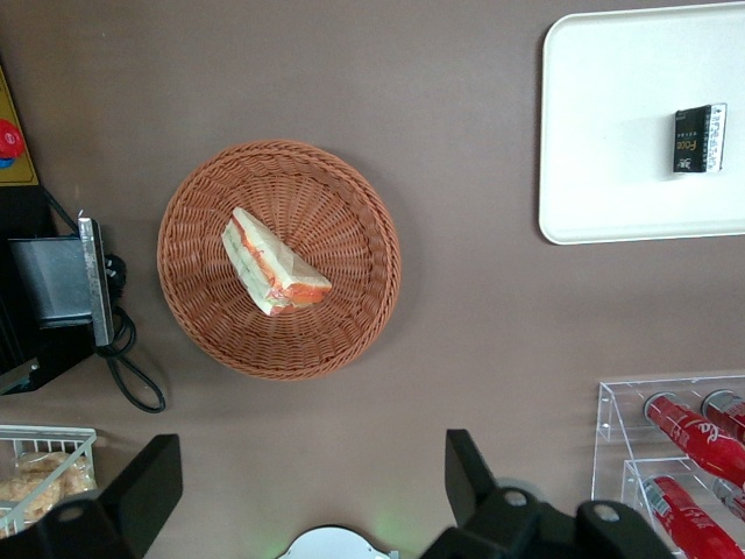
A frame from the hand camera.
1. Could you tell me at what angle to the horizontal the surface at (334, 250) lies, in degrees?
2°
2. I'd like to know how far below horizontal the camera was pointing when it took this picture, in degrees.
76°
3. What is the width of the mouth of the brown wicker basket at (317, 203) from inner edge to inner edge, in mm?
274 mm
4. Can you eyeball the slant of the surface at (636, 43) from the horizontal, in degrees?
0°
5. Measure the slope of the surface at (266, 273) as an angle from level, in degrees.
47°
